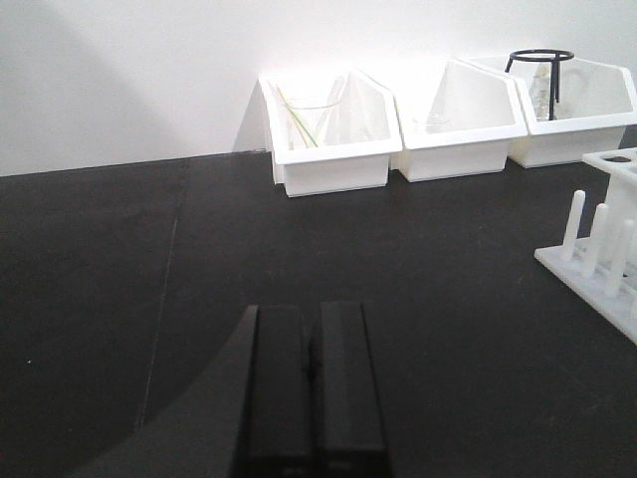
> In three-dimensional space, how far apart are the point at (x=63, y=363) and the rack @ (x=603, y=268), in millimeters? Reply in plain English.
The direct distance between the point at (x=63, y=363) and the rack @ (x=603, y=268) works out to 437 mm.
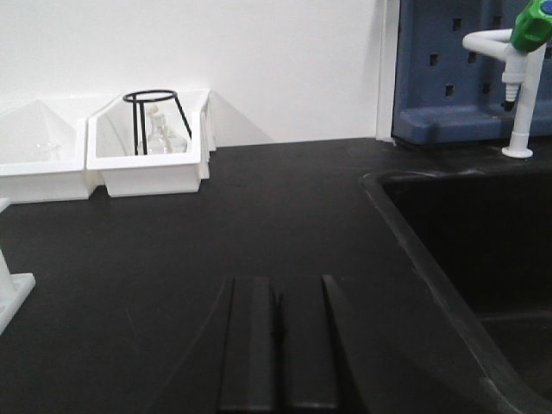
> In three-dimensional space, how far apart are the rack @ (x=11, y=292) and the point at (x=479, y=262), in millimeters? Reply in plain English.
The direct distance between the rack @ (x=11, y=292) and the point at (x=479, y=262) works out to 656 mm.
